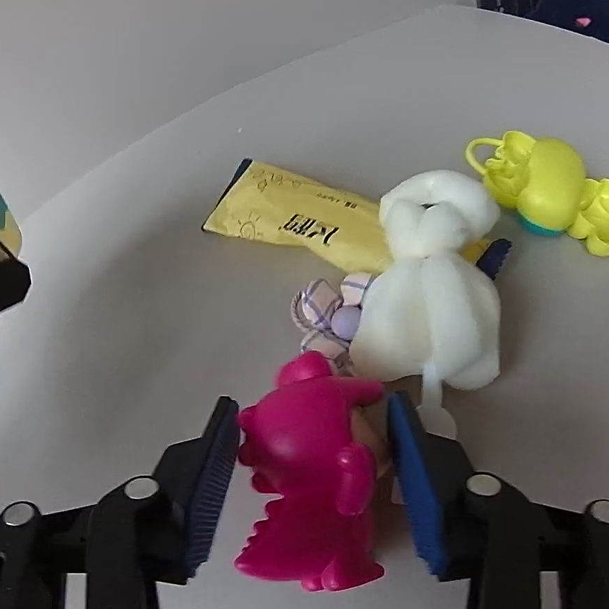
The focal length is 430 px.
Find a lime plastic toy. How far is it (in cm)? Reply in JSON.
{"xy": [537, 178], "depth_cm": 15.0}
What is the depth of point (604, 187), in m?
0.16
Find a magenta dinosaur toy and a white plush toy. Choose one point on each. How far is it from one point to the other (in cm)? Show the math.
Magenta dinosaur toy: pixel (313, 538), depth ≈ 9.3 cm
White plush toy: pixel (433, 310), depth ≈ 11.5 cm
Gap across the image ≈ 6.5 cm
Depth gap = 11.5 − 9.3 = 2.2 cm
Straight-line distance = √(gap across the image² + depth gap²) = √(6.5² + 2.2²) = 6.9 cm
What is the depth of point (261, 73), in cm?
36.4
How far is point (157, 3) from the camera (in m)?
0.27
